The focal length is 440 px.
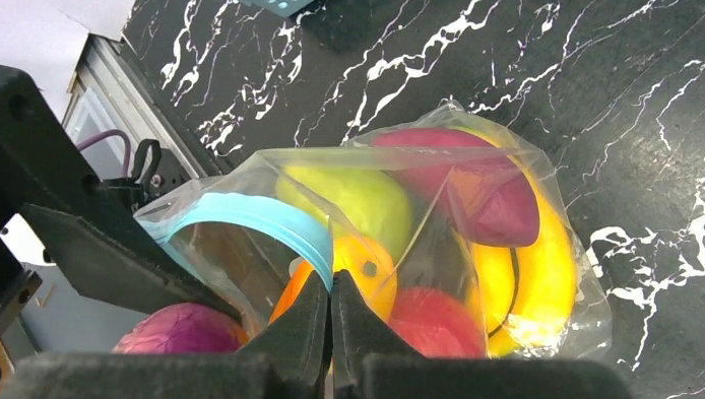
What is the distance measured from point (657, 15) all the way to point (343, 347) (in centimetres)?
30.5

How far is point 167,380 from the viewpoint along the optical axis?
32mm

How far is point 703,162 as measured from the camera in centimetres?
26.4

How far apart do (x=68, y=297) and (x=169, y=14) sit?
443mm

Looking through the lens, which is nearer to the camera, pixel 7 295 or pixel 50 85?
pixel 7 295

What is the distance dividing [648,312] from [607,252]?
0.139 feet

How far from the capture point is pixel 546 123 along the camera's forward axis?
30.9 cm

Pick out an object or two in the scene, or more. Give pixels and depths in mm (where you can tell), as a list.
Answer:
- red apple [433, 323]
- yellow banana [539, 266]: 258 mm
- green pear [362, 200]

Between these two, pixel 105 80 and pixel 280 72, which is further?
pixel 105 80

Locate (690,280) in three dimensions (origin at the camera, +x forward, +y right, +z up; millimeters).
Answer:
(265, 201, -48)

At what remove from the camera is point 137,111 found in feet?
1.840

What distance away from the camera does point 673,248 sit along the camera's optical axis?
0.270 meters

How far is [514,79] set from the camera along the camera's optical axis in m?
0.320

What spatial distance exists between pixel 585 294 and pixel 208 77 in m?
0.417

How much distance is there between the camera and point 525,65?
0.316 metres

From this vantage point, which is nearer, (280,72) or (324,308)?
(324,308)

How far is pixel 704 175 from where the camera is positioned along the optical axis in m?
0.264

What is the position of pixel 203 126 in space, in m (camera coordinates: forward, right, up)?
(0.490, -0.167, 0.082)
